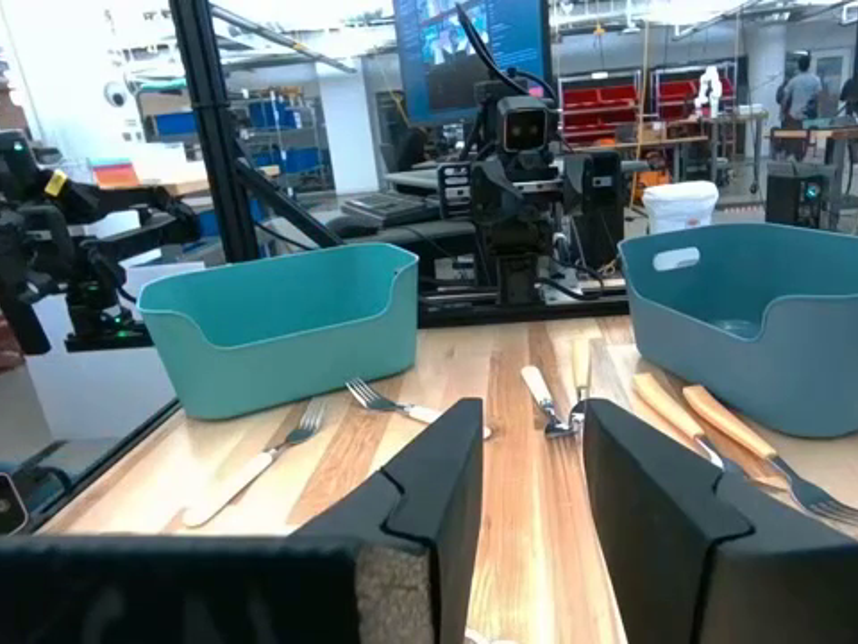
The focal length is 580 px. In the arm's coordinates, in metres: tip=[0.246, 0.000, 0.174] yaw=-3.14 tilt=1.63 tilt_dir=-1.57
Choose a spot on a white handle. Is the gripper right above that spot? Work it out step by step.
White handle: at (231, 485)
Spot straight below the gripper: below the picture
Gap right in the picture ≈ -0.230 m
Gap up in the picture ≈ 0.305 m
Picture right, in the arm's axes = (cos(yaw), sin(yaw)) = (cos(-3.14), sin(-3.14)) = (-1.000, -0.002)
Picture up, in the arm's axes = (-sin(yaw), cos(yaw)) = (0.002, -1.000)
Move = gap right × picture right + gap up × picture up = -0.230 × (-1.000, -0.002) + 0.305 × (0.002, -1.000) = (0.231, -0.305) m
Goal = tip + move = (0.246, 0.000) + (0.231, -0.305) = (0.477, -0.305) m
Distance to move = √(0.231² + (-0.305)²) = 0.383 m
Lined up (within 0.02 m)? 0.383 ≥ 0.02, so no
